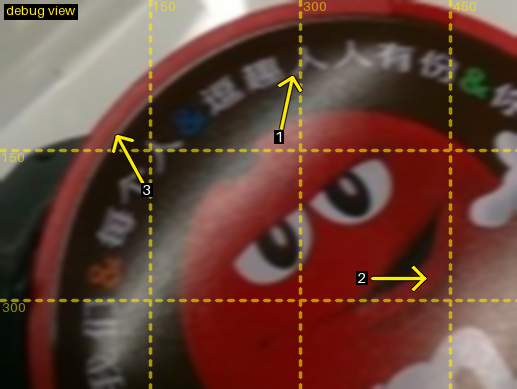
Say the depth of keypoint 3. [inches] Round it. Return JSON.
{"value_in": 3}
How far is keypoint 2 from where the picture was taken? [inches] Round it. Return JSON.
{"value_in": 3}
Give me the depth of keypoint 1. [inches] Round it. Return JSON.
{"value_in": 3}
